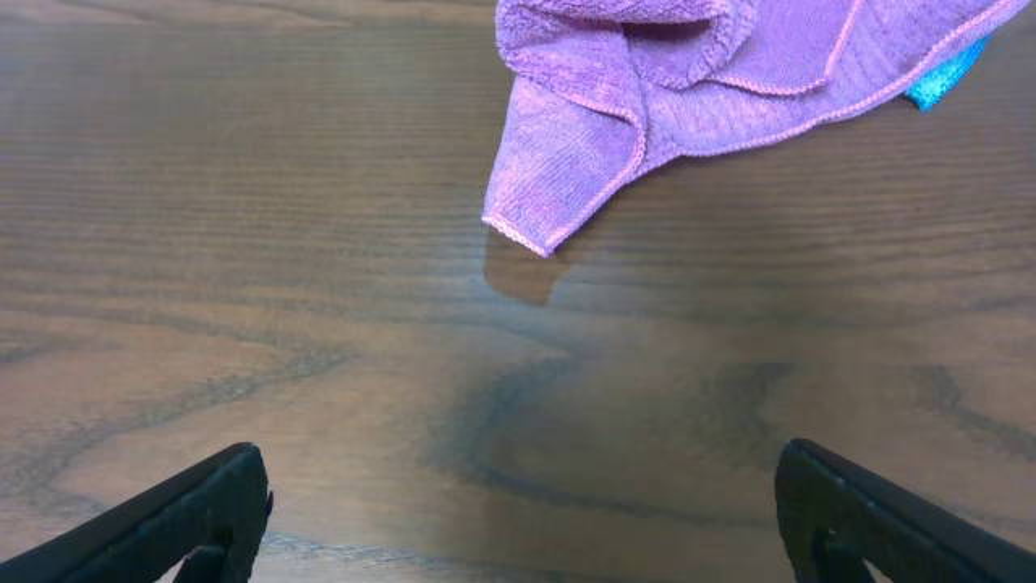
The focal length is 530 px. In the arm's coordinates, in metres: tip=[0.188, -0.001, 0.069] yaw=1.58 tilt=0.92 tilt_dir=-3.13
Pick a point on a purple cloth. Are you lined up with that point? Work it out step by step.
Purple cloth: at (659, 80)
Where the gripper would land if lowered vertically: (515, 519)
Offset right in the image: about 0.065 m
Offset up in the image: about 0.181 m
Image right, in the arm's axes = (cos(yaw), sin(yaw)) = (cos(1.58), sin(1.58)) = (-0.009, 1.000)
Image up, in the arm's axes = (-sin(yaw), cos(yaw)) = (-1.000, -0.009)
Move = offset right * image right + offset up * image up = 0.065 * (-0.009, 1.000) + 0.181 * (-1.000, -0.009) = (-0.182, 0.063) m
New position = tip + move = (0.188, -0.001) + (-0.182, 0.063) = (0.006, 0.062) m
Distance to move = sqrt((-0.182)^2 + 0.063^2) = 0.193 m
Lined up (within 0.02 m)? 0.193 >= 0.02, so no
